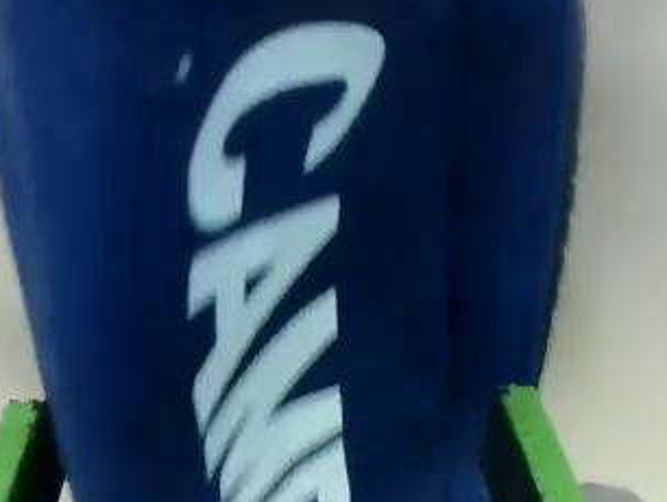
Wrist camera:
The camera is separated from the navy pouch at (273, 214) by 4 in.
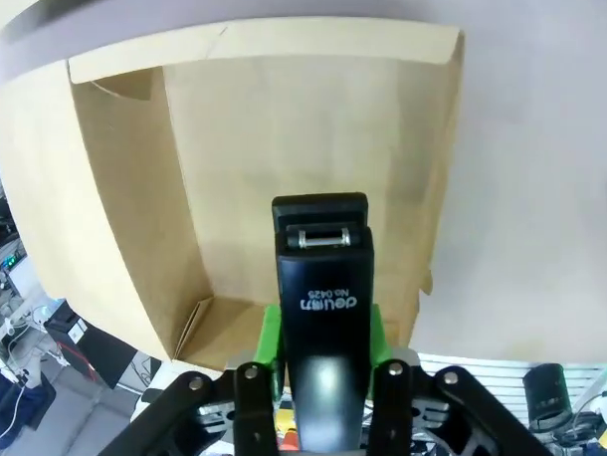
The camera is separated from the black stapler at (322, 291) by 4 in.
